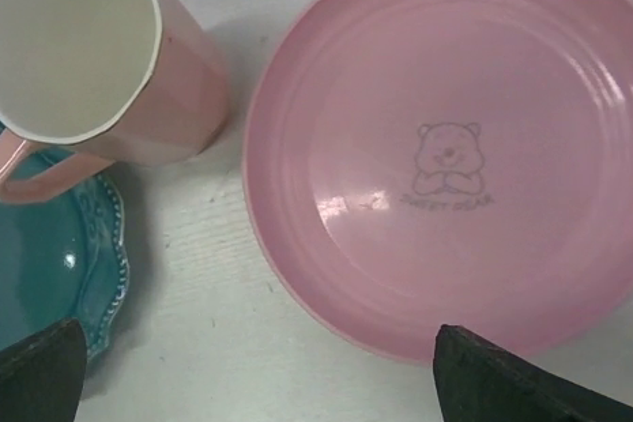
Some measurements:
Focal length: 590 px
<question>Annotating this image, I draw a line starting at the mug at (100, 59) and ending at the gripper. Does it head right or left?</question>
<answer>right</answer>
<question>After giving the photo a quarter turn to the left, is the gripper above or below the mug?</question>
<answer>above</answer>
